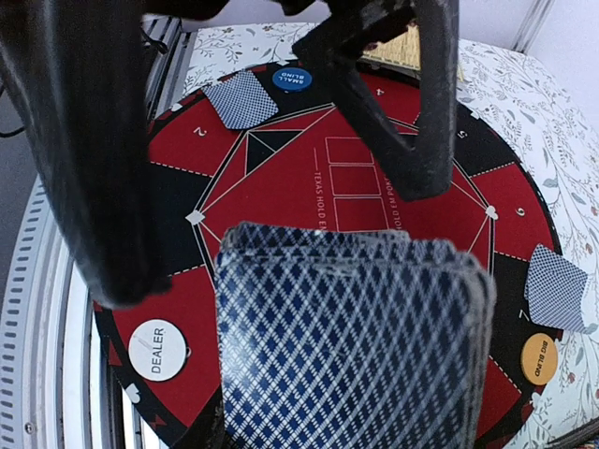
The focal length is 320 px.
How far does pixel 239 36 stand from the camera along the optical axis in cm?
42.2

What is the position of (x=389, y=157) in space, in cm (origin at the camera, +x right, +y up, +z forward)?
(2.7, 2.0, 9.5)

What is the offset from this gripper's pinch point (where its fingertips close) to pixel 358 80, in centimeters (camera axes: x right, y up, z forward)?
(2.0, 10.4, 1.4)

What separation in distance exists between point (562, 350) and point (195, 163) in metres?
0.409

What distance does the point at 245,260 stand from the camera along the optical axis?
0.065 metres

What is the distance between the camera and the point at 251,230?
0.070 meters

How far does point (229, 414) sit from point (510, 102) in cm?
53.0

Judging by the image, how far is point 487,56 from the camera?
463mm

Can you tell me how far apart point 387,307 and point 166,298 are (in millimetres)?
220

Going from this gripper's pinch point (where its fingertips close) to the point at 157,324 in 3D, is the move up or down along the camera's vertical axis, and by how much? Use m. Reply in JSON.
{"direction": "down", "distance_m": 0.025}

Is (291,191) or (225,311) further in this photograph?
(291,191)

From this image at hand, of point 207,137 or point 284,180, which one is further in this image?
point 207,137

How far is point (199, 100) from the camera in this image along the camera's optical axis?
34.0 centimetres

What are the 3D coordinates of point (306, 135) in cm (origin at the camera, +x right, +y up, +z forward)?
(0.5, 9.0, 32.0)

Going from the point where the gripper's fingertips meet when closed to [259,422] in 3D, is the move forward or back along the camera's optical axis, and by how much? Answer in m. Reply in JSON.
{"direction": "back", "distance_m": 0.034}

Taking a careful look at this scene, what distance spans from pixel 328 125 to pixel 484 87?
0.285 metres

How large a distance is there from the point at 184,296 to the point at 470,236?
258 mm

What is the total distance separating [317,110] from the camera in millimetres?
340

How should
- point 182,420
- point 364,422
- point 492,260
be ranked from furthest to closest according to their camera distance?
point 492,260 → point 182,420 → point 364,422

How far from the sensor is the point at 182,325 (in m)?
0.221

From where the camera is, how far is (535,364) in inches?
8.32

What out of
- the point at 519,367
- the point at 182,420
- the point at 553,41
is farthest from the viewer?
the point at 553,41

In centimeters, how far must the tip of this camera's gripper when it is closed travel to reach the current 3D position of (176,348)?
15.5

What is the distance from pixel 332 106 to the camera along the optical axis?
1.133 ft

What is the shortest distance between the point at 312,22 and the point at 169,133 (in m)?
0.330

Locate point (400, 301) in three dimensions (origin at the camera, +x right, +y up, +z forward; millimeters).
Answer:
(16, -13, 50)

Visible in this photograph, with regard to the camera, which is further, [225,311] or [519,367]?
[519,367]
